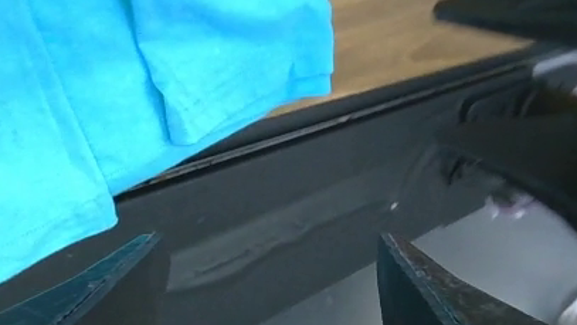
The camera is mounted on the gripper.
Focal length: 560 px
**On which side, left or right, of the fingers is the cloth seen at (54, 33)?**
Left, as far as I can tell.

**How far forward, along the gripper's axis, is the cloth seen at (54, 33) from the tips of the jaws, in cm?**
Around 12.1 cm forward.

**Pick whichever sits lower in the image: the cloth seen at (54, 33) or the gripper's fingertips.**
The gripper's fingertips are lower in the image.

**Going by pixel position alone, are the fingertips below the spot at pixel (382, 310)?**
No.

